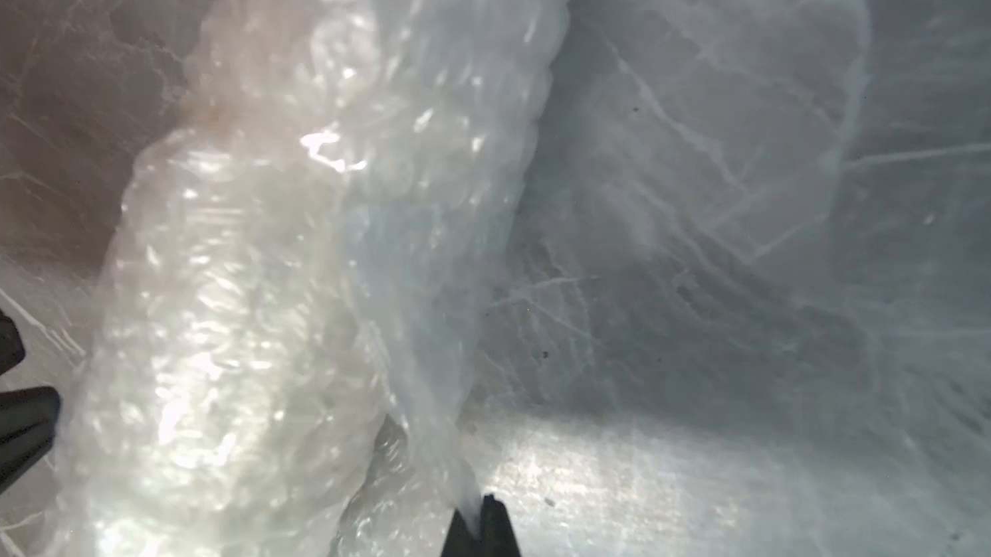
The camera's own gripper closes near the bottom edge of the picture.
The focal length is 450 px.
- In image terms, is the bubble wrap at pixel (244, 459) left of the end effector?
- Yes
